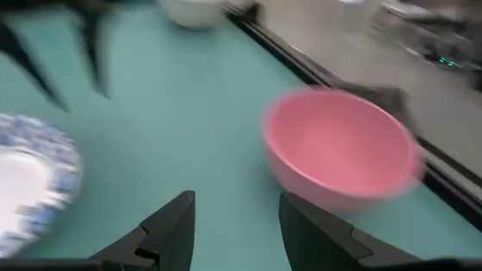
camera-to-pink bowl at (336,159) distance:
33.6 centimeters.
lateral move to align with the pink bowl:
Right by 13.9 centimeters.
